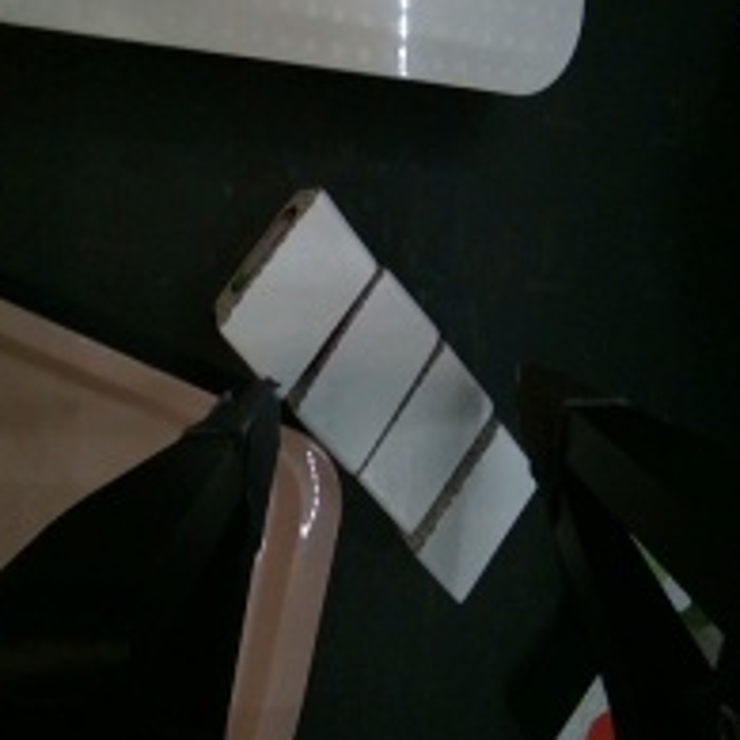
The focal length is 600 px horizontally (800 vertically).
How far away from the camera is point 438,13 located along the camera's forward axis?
0.491ft

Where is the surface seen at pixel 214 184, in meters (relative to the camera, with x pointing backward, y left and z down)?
(-0.170, 0.045, -0.040)

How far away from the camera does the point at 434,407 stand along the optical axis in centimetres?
16.3

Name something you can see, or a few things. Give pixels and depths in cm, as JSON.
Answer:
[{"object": "pink tray", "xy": [51, 491], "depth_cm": 16.5}, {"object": "tabletop", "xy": [457, 168], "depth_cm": 19.2}]

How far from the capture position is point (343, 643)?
200 millimetres

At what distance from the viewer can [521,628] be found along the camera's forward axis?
22.1 cm

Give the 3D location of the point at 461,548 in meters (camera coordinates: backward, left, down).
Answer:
(-0.171, -0.026, 0.038)

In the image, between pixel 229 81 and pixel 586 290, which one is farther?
pixel 586 290

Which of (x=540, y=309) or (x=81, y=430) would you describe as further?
(x=540, y=309)

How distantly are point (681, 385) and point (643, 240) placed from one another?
4.7 cm

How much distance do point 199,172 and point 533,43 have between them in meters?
0.10

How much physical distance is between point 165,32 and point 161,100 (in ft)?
0.11

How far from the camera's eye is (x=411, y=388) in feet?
0.53

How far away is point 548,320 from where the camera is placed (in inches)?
8.26

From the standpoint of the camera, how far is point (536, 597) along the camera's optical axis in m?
0.22

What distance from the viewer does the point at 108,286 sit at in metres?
0.16

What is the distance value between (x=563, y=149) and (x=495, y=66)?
0.06 m

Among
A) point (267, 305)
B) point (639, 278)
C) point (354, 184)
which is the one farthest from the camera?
point (639, 278)
